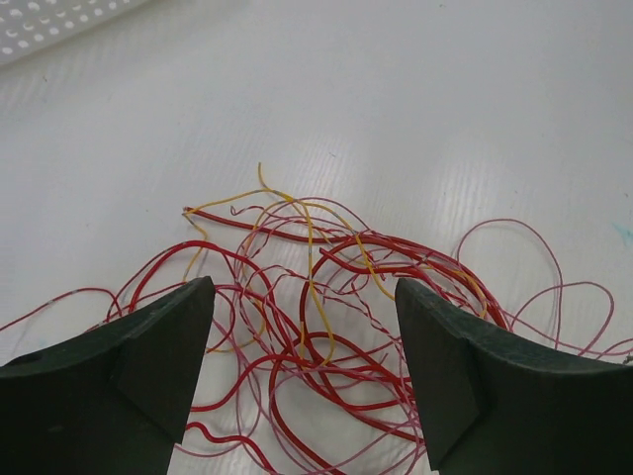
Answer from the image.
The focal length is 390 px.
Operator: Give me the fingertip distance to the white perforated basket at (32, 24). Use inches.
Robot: Roughly 10.5 inches.
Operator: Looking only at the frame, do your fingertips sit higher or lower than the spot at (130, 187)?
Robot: Lower.
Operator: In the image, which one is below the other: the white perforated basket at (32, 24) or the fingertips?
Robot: The fingertips.
